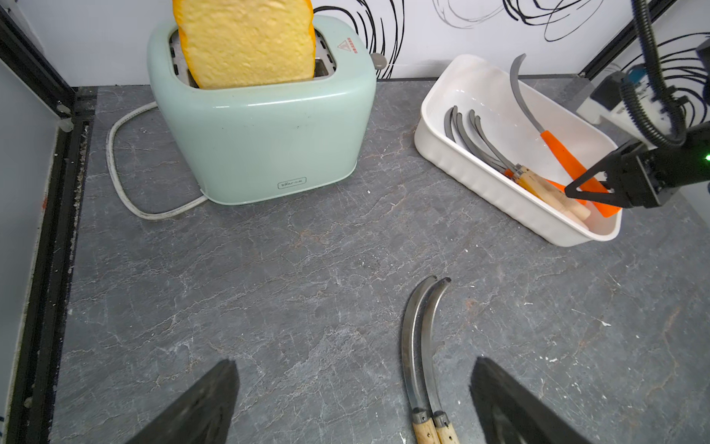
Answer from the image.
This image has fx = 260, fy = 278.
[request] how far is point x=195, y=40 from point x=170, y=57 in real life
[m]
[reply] 0.057
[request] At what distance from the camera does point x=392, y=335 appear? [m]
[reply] 0.330
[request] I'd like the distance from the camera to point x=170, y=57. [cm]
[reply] 22.9
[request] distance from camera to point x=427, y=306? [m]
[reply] 0.348
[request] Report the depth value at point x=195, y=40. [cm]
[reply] 19.4
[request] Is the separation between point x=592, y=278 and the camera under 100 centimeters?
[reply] yes
